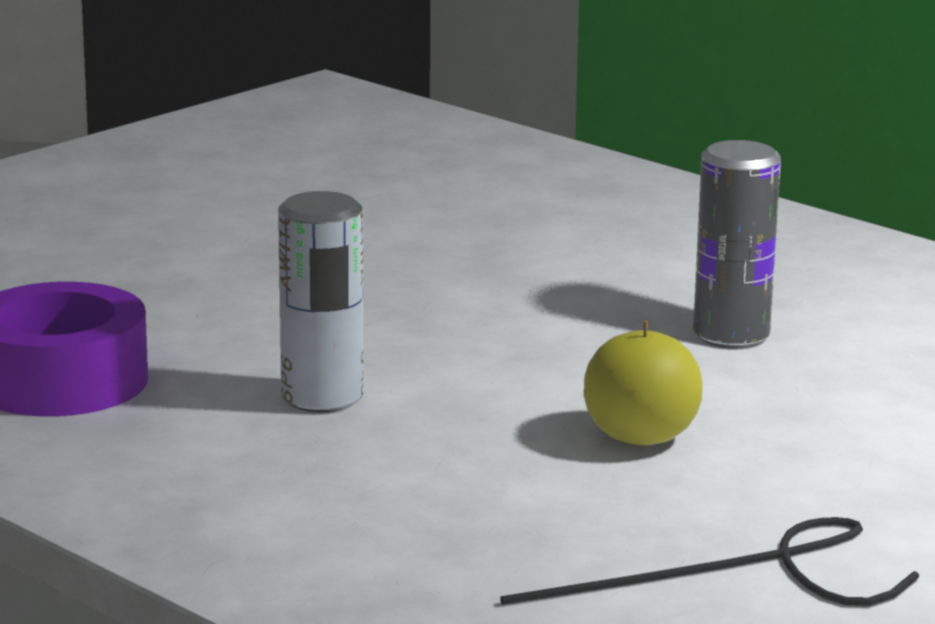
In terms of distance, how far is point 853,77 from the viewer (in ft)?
9.534

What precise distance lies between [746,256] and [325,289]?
0.982 feet

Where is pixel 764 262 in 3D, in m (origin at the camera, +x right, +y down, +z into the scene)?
(0.200, -0.033, 1.702)

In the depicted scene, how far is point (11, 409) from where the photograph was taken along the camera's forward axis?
1.607 metres

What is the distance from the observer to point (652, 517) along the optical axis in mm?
1481

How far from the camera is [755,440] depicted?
1.583 m

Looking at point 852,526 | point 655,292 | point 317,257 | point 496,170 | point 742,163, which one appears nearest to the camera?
point 852,526

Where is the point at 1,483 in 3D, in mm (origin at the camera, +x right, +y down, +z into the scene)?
(-279, 102, 1513)

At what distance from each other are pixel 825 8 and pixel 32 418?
153.4 cm

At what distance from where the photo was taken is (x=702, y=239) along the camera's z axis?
1706 mm

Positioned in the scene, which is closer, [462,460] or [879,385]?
[462,460]

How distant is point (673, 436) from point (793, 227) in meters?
0.435

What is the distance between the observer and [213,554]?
1.430 meters

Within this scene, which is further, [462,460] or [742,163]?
[742,163]

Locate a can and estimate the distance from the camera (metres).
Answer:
(736, 243), 1.691 metres

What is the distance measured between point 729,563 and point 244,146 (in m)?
0.828

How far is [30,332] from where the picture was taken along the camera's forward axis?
1.677 metres

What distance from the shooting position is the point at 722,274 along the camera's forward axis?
1.701 meters
